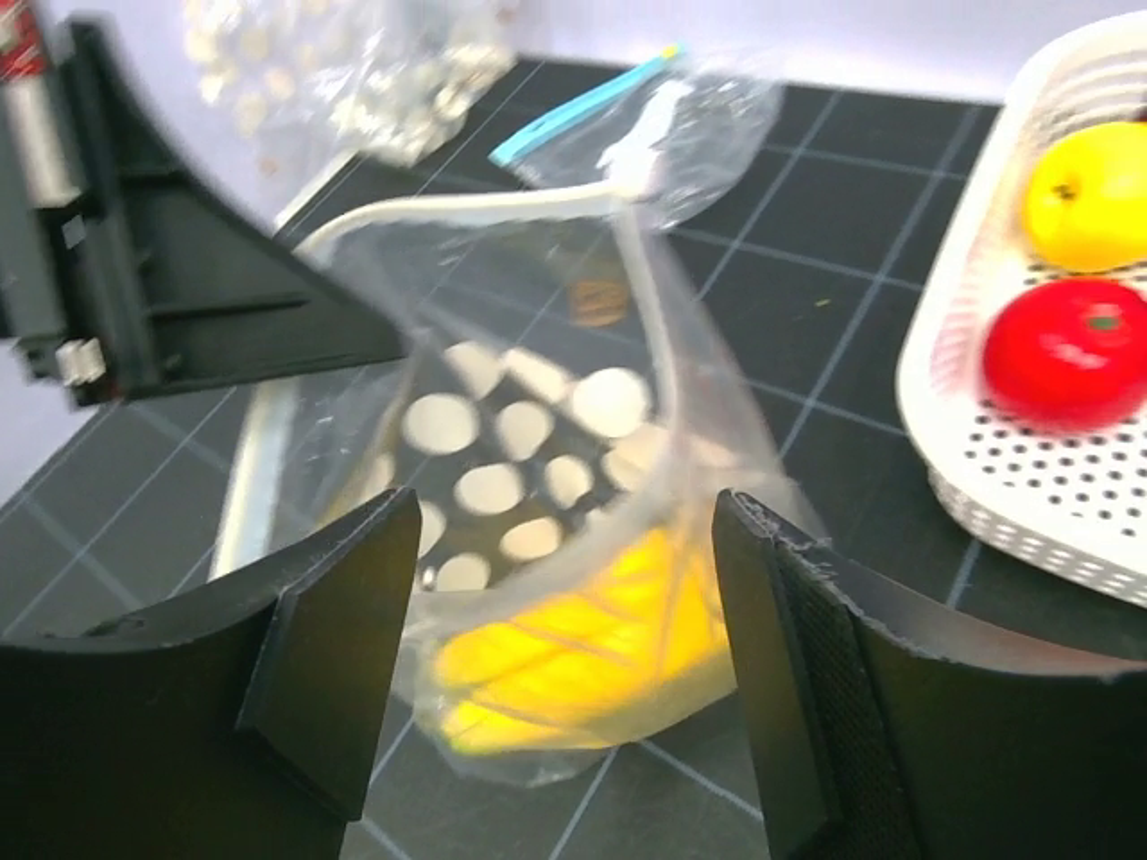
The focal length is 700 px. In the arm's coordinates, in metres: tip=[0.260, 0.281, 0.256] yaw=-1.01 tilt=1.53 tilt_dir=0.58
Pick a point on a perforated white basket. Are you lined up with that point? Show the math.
Perforated white basket: at (1042, 515)
Spot straight below the gripper: (712, 758)
Error right in the image ≈ 0.144 m
Error up in the image ≈ 0.061 m
Image right, in the arm's axes = (cos(yaw), sin(yaw)) = (cos(-1.01), sin(-1.01)) = (0.532, -0.847)
Image up, in the arm's axes = (-sin(yaw), cos(yaw)) = (0.847, 0.532)
Move = error right × image right + error up × image up = 0.144 × (0.532, -0.847) + 0.061 × (0.847, 0.532) = (0.128, -0.090) m
New position = tip + move = (0.260, 0.281) + (0.128, -0.090) = (0.388, 0.191) m
Distance to move = √(0.128² + (-0.090)²) = 0.156 m
Lined up (within 0.02 m)? 0.156 ≥ 0.02, so no
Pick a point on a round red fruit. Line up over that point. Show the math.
Round red fruit: at (1065, 350)
Spot straight below the gripper: (712, 758)
Error right in the image ≈ 0.190 m
Error up in the image ≈ 0.151 m
Image right, in the arm's axes = (cos(yaw), sin(yaw)) = (cos(-1.01), sin(-1.01)) = (0.532, -0.847)
Image up, in the arm's axes = (-sin(yaw), cos(yaw)) = (0.847, 0.532)
Move = error right × image right + error up × image up = 0.190 × (0.532, -0.847) + 0.151 × (0.847, 0.532) = (0.229, -0.081) m
New position = tip + move = (0.260, 0.281) + (0.229, -0.081) = (0.489, 0.200) m
Distance to move = √(0.229² + (-0.081)²) = 0.243 m
Lined up before the move (within 0.02 m)? 0.243 ≥ 0.02, so no
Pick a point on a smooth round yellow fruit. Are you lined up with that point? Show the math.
Smooth round yellow fruit: at (1085, 201)
Spot straight below the gripper: (712, 758)
Error right in the image ≈ 0.235 m
Error up in the image ≈ 0.249 m
Image right, in the arm's axes = (cos(yaw), sin(yaw)) = (cos(-1.01), sin(-1.01)) = (0.532, -0.847)
Image up, in the arm's axes = (-sin(yaw), cos(yaw)) = (0.847, 0.532)
Move = error right × image right + error up × image up = 0.235 × (0.532, -0.847) + 0.249 × (0.847, 0.532) = (0.336, -0.067) m
New position = tip + move = (0.260, 0.281) + (0.336, -0.067) = (0.596, 0.214) m
Distance to move = √(0.336² + (-0.067)²) = 0.343 m
Lined up (within 0.02 m)? 0.343 ≥ 0.02, so no
